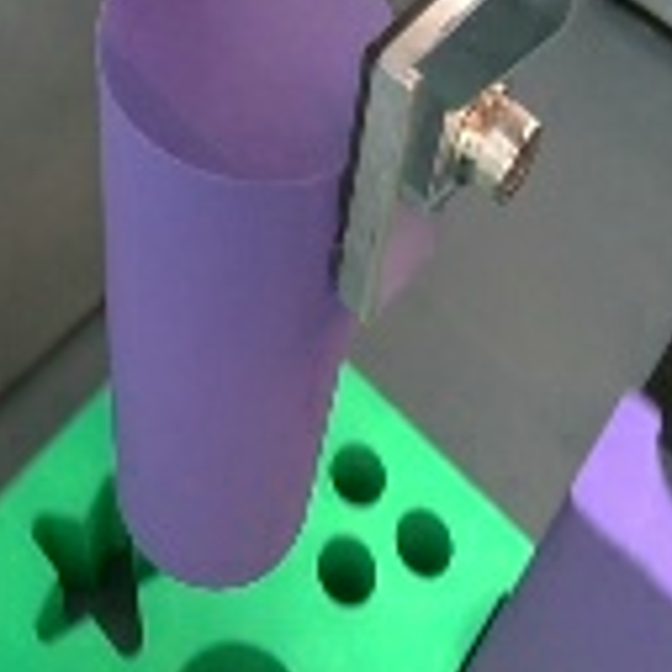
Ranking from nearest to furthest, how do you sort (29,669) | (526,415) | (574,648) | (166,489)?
(166,489) < (574,648) < (29,669) < (526,415)

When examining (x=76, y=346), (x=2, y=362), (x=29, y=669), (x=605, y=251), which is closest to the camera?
(x=29, y=669)

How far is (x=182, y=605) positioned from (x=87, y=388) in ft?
0.41

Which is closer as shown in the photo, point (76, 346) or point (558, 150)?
point (76, 346)

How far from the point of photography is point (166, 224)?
5.19 inches

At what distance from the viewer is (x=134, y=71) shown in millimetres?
130

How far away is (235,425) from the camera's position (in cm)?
16.3

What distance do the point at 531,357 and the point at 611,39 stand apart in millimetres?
221

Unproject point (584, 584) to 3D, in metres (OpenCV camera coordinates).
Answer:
(0.065, 0.050, 0.235)

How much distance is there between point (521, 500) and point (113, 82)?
0.31 m

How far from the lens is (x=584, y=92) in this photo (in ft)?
1.79

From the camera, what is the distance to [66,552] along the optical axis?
1.061ft

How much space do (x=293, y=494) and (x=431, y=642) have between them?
132 mm

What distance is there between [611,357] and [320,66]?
1.127 feet

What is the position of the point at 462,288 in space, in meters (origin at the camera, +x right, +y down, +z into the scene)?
(0.066, -0.019, 0.456)

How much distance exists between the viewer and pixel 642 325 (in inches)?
18.23

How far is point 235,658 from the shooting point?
0.997 feet

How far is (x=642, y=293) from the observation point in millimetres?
473

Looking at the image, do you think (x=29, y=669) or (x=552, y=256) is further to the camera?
(x=552, y=256)

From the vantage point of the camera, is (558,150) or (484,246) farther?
(558,150)

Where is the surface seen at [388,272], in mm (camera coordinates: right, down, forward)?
(8, -8, 137)

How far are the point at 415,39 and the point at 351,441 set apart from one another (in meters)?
0.23

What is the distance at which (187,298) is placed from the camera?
14.1 centimetres
